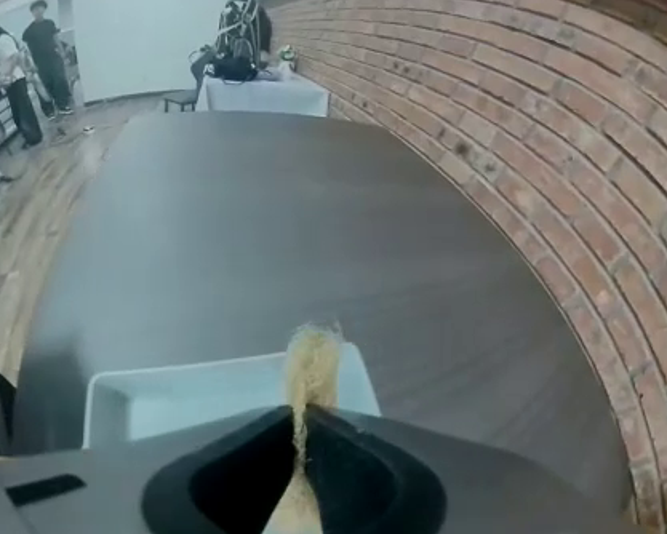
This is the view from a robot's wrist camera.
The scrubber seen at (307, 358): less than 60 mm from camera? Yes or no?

No.

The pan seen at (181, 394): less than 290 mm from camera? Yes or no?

Yes.

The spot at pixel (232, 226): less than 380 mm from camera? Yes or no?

Yes.

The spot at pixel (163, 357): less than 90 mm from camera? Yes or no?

No.

